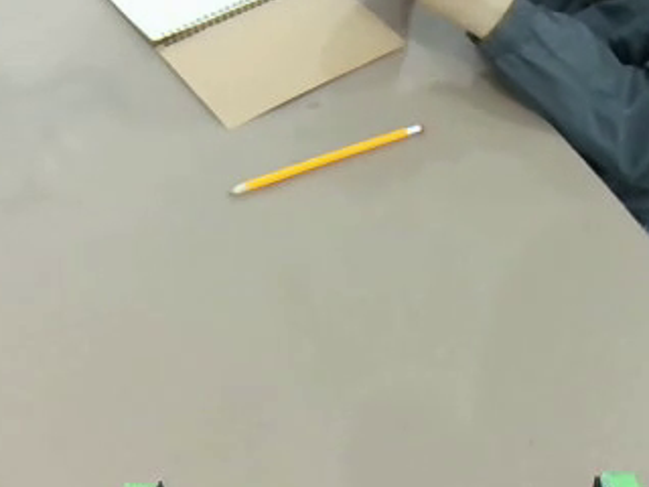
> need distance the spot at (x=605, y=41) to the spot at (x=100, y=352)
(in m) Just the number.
0.532
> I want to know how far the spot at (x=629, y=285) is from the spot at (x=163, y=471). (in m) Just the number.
0.388
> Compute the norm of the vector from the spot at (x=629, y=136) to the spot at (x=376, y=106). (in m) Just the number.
0.236
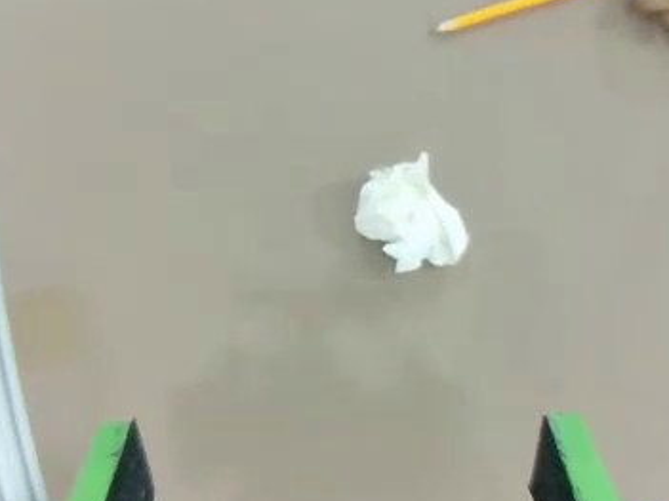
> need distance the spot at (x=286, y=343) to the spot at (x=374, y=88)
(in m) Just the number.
0.161
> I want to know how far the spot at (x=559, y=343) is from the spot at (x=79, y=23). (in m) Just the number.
0.361
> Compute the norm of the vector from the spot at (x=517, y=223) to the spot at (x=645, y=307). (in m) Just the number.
0.098
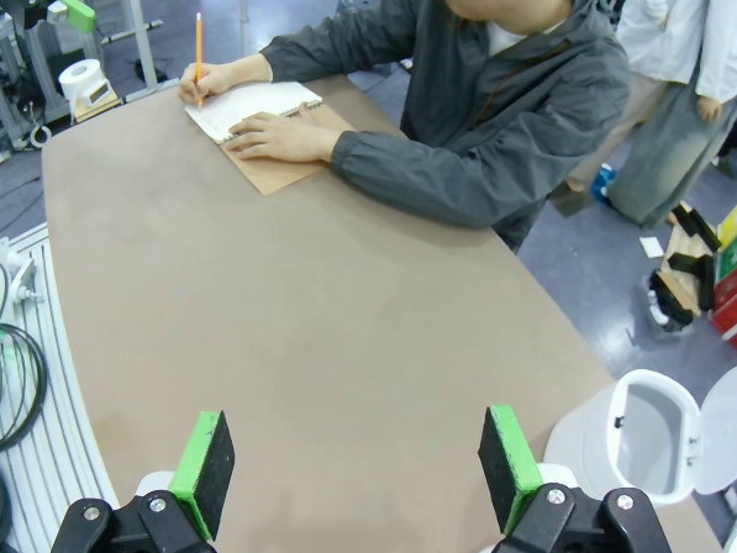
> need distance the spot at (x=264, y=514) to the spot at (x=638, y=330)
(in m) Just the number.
1.779
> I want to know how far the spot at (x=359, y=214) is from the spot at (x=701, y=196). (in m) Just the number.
2.820
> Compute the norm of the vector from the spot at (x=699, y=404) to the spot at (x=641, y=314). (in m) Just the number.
0.495
